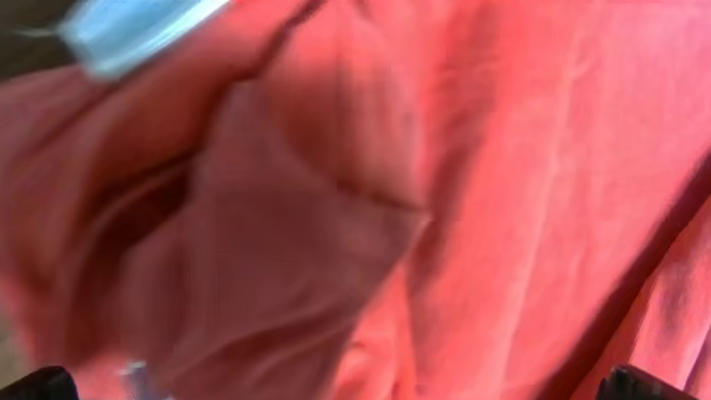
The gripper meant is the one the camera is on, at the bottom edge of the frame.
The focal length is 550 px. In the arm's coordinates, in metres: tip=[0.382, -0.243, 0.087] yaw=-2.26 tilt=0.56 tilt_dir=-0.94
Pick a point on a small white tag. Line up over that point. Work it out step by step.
Small white tag: at (150, 2)
Where the gripper would land: (318, 364)
Error right in the image ≈ -0.039 m
Error up in the image ≈ 0.082 m
Image right, in the arm's axes = (cos(yaw), sin(yaw)) = (cos(-2.26), sin(-2.26)) = (-0.636, -0.772)
Image up, in the arm's axes = (-sin(yaw), cos(yaw)) = (0.772, -0.636)
Move = error right · image right + error up · image up = -0.039 · (-0.636, -0.772) + 0.082 · (0.772, -0.636) = (0.088, -0.022) m
New position = tip + move = (0.382, -0.243) + (0.088, -0.022) = (0.470, -0.265) m
Distance to move = √(0.088² + (-0.022)²) = 0.091 m
Lined up to begin with (within 0.02 m)? 0.091 ≥ 0.02, so no
